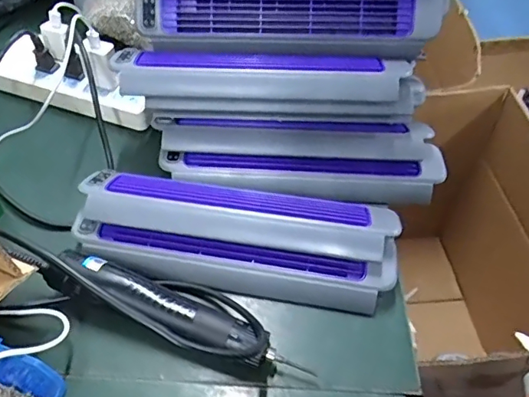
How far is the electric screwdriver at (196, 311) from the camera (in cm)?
42.5
